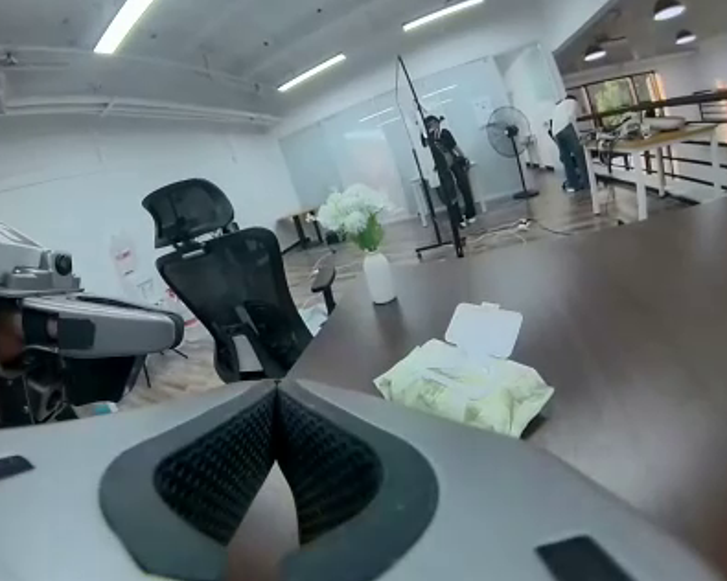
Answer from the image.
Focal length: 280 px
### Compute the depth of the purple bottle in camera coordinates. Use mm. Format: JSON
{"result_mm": null}

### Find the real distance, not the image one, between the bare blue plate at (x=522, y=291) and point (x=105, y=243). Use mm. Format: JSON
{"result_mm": null}

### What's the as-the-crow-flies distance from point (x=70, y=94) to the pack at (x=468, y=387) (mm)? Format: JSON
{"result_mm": 3922}

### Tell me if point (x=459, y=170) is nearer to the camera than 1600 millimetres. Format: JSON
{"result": false}

